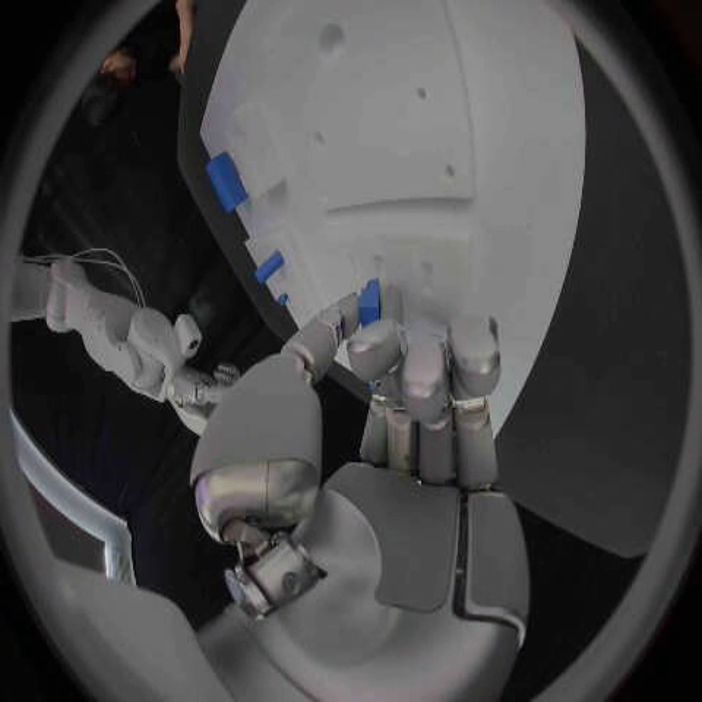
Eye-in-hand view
Prompt: What's the distance to pixel 413,319 from the camera position (centimeters)? Reply in plain English.
Response: Somewhere near 14.9 cm.

Prompt: In this photo, does pixel 239,312 lie less than 90 cm from the point the shot was taken from?
Response: No

Prompt: Would you say pixel 347,240 is behind pixel 449,252, depth-wise, from the camera's view?
Response: Yes

Prompt: How far into the scene is pixel 309,130, counting from the camera (centimeters)? Reply in plain English.
Response: I'd say 9.8 cm.

Prompt: depth from camera for pixel 335,133
Report lengths in centimeters. Reply in plain English.
Response: I'd say 9.0 cm.

Prompt: What depth would a depth sensor at the camera report for pixel 500,315 (centimeters)? Reply in plain English.
Response: It's about 10.2 cm away.

